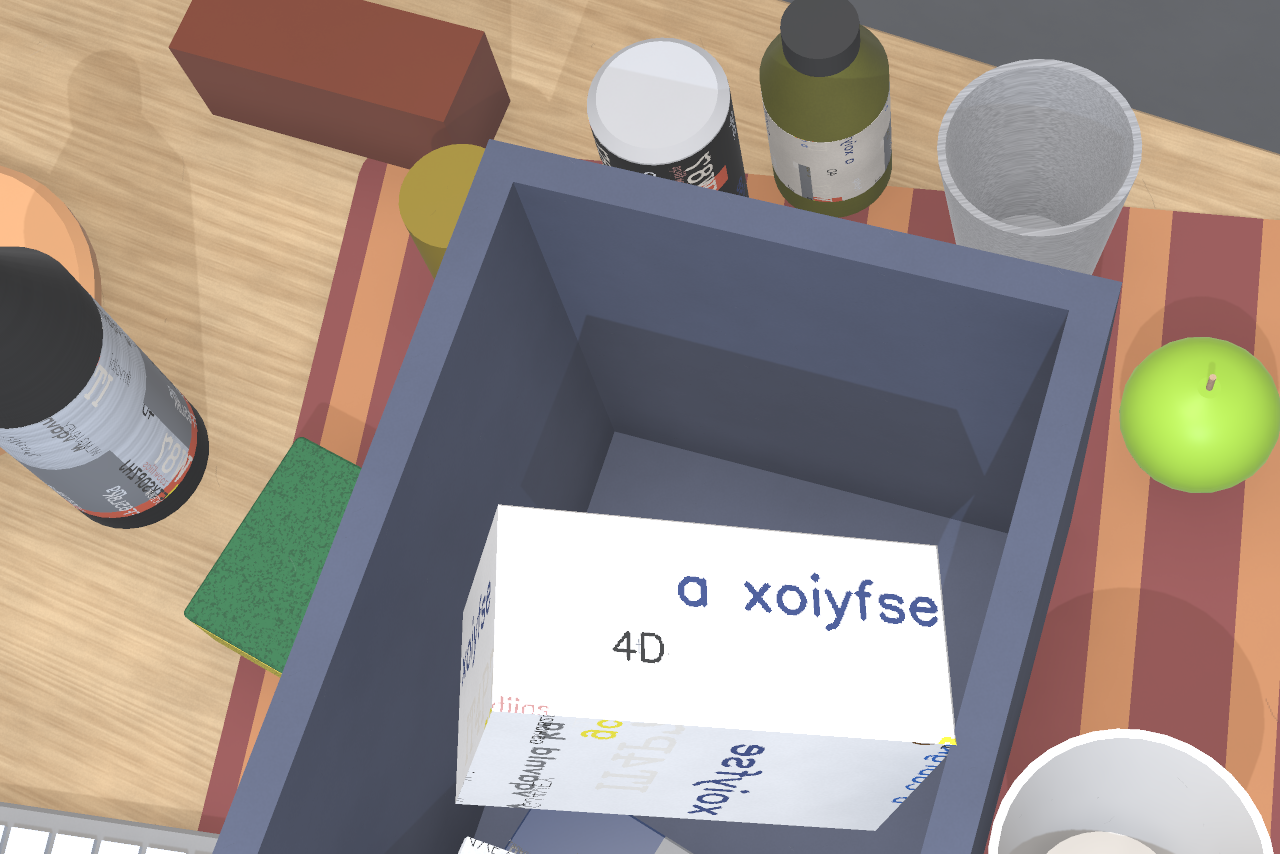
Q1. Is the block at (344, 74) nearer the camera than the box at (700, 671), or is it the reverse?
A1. the box

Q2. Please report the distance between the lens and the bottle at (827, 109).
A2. 30.1 inches

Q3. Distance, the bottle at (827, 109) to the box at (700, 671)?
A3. 12.2 inches

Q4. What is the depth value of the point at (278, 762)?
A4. 21.9 inches

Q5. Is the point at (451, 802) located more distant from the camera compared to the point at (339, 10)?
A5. no

